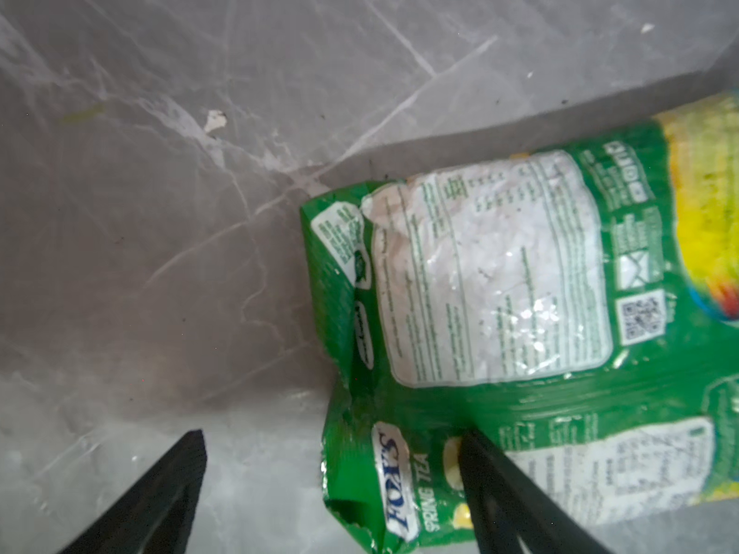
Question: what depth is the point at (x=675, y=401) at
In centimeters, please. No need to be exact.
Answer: I'd estimate 10 cm.

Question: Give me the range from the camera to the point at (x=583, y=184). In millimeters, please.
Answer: 85 mm.

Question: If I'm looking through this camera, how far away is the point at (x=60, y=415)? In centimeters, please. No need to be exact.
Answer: 11 cm or so.

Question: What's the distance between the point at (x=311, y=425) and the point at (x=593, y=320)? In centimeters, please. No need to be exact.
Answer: The distance is about 10 cm.

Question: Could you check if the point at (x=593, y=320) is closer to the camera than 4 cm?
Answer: no

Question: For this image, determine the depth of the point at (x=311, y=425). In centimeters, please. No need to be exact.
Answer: About 12 cm from the camera.

